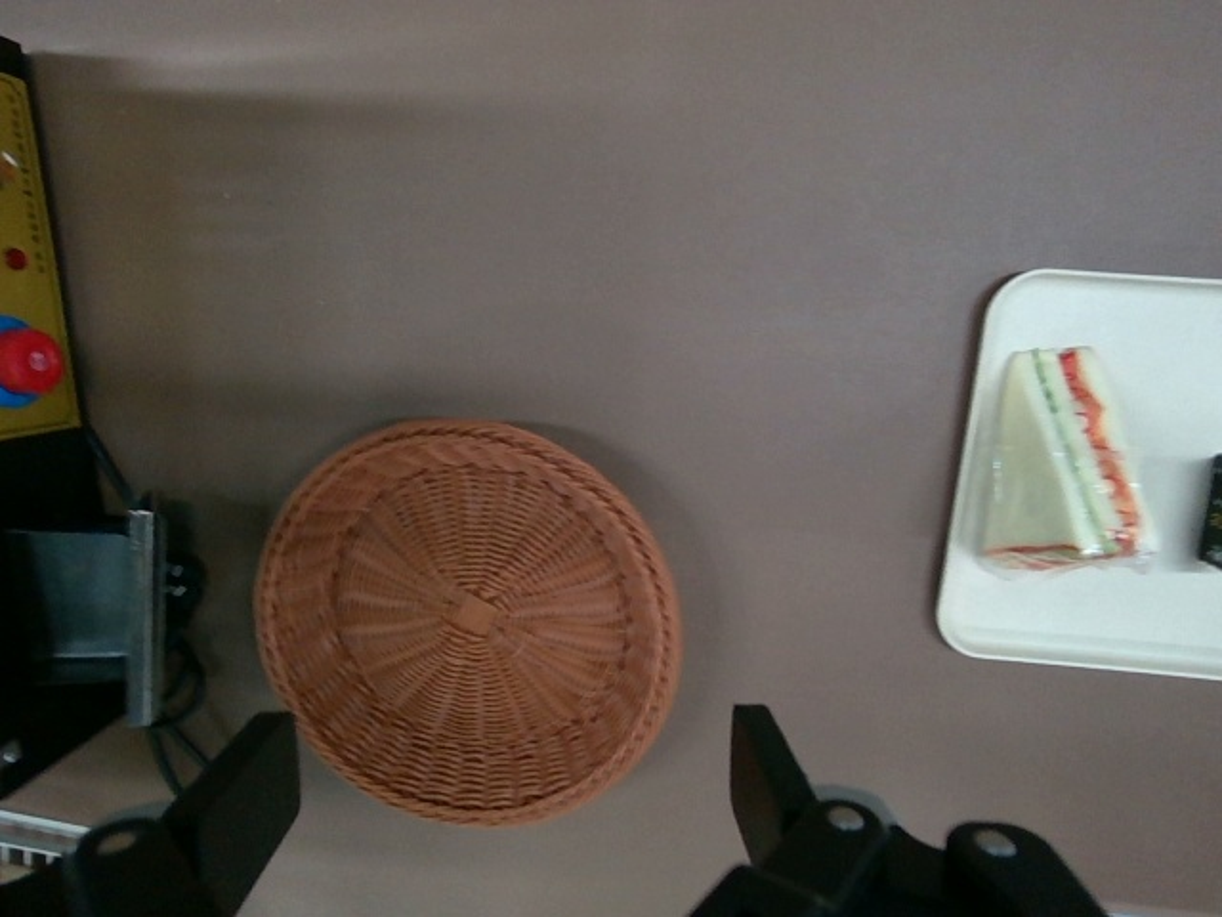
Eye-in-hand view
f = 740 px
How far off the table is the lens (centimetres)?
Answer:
51.1
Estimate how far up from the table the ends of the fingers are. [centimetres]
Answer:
36.2
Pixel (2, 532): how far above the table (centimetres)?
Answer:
8.4
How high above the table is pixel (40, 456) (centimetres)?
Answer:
4.7
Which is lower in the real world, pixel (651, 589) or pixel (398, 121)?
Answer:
pixel (398, 121)
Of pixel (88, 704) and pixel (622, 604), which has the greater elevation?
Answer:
pixel (88, 704)
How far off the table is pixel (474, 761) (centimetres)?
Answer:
2.4
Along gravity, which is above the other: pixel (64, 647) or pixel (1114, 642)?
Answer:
pixel (64, 647)
